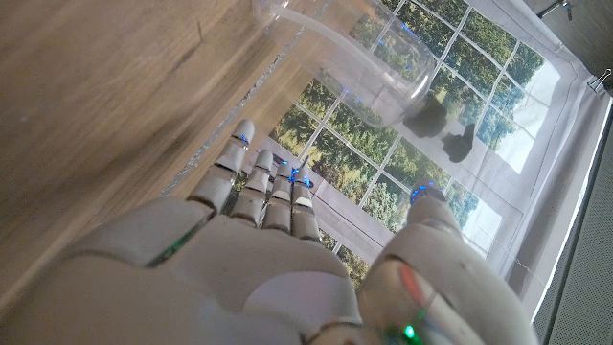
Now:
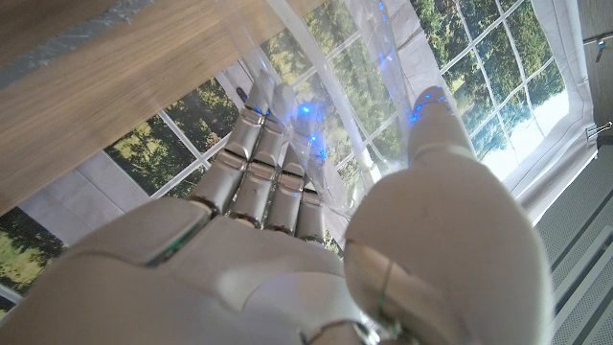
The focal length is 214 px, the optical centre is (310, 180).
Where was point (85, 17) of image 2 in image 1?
[175, 173]
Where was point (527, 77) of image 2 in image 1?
[503, 65]
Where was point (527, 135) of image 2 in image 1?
[529, 111]
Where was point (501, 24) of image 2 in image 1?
[458, 36]
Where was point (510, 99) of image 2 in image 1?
[496, 88]
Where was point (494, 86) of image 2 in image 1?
[476, 84]
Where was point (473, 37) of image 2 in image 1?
[439, 56]
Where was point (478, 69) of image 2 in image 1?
[454, 77]
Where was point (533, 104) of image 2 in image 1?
[522, 84]
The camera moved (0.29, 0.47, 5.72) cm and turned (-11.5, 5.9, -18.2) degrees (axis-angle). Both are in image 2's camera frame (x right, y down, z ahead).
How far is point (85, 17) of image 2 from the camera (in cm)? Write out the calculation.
Same point in image 1: (175, 173)
Lens distortion: small, but non-square pixels can throw off triangulation
Depth ≈ 14.6 cm
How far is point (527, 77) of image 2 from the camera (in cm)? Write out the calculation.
Same point in image 1: (503, 65)
Lens distortion: small, but non-square pixels can throw off triangulation
Depth ≈ 65.2 cm
